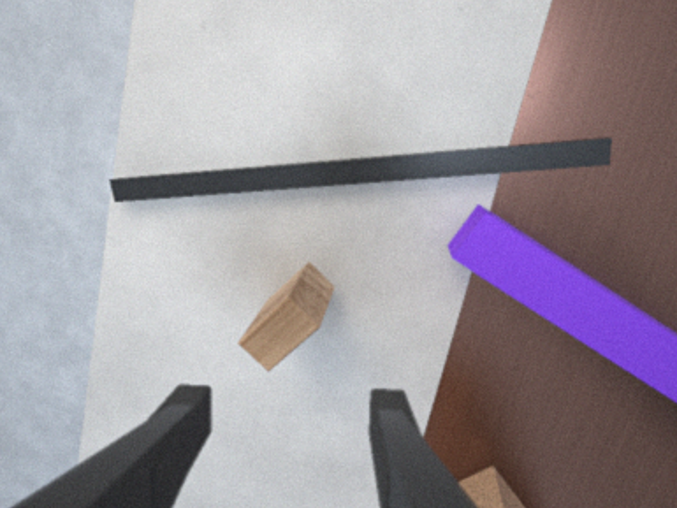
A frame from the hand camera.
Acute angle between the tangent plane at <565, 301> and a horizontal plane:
0 degrees
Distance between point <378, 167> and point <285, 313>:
0.080 m
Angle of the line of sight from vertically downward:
18 degrees
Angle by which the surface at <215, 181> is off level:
1 degree
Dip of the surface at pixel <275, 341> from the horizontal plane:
0 degrees
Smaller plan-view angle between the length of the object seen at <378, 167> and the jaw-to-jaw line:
7 degrees
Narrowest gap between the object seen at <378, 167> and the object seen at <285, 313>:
0.039 m
